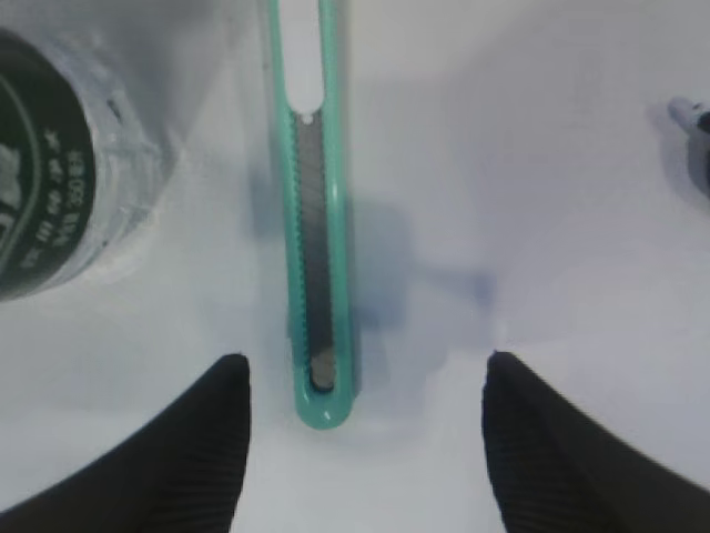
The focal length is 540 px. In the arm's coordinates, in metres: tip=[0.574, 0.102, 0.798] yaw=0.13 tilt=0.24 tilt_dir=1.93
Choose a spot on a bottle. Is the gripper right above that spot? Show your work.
Bottle: at (80, 160)
Going straight down, the gripper lands at: (370, 353)
Offset right in the image ≈ -0.057 m
Offset up in the image ≈ 0.050 m
Image right, in the arm's axes = (cos(yaw), sin(yaw)) = (cos(0.13), sin(0.13)) = (0.992, 0.130)
Image up, in the arm's axes = (-sin(yaw), cos(yaw)) = (-0.130, 0.992)
Move = offset right × image right + offset up × image up = -0.057 × (0.992, 0.130) + 0.050 × (-0.130, 0.992) = (-0.063, 0.042) m
Target = tip + move = (0.574, 0.102) + (-0.063, 0.042) = (0.511, 0.144) m
Length of the move = √((-0.063)² + 0.042²) = 0.076 m
Lined up (within 0.02 m)? 0.076 ≥ 0.02, so no
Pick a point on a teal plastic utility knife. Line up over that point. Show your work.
Teal plastic utility knife: at (304, 24)
Going straight down, the gripper lands at: (370, 353)
Offset right in the image ≈ -0.017 m
Offset up in the image ≈ 0.084 m
Image right, in the arm's axes = (cos(yaw), sin(yaw)) = (cos(0.13), sin(0.13)) = (0.992, 0.130)
Image up, in the arm's axes = (-sin(yaw), cos(yaw)) = (-0.130, 0.992)
Move = offset right × image right + offset up × image up = -0.017 × (0.992, 0.130) + 0.084 × (-0.130, 0.992) = (-0.028, 0.081) m
Target = tip + move = (0.574, 0.102) + (-0.028, 0.081) = (0.546, 0.183) m
Length of the move = √((-0.028)² + 0.081²) = 0.086 m
Lined up to begin with (within 0.02 m)? 0.086 ≥ 0.02, so no
